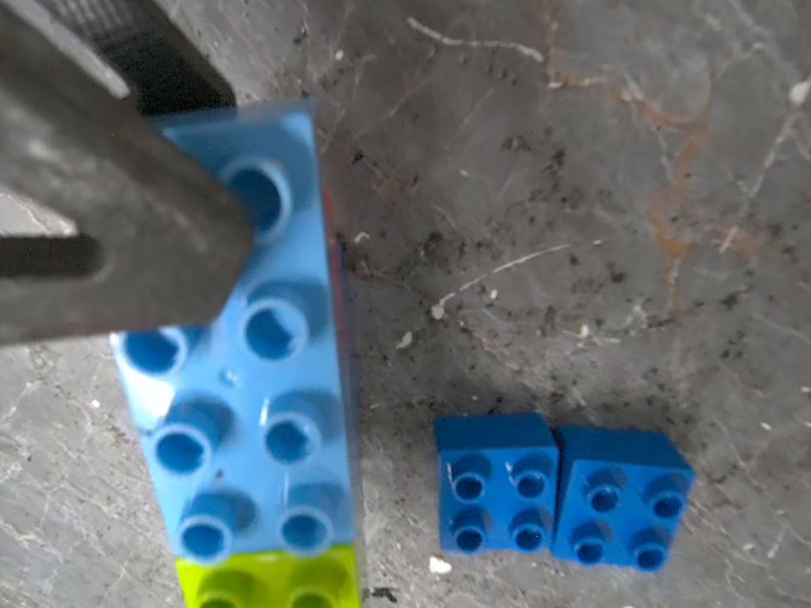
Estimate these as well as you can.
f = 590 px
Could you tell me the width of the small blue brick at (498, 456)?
I'd say 3.1 cm.

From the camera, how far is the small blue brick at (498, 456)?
It's roughly 15.7 cm from the lens.

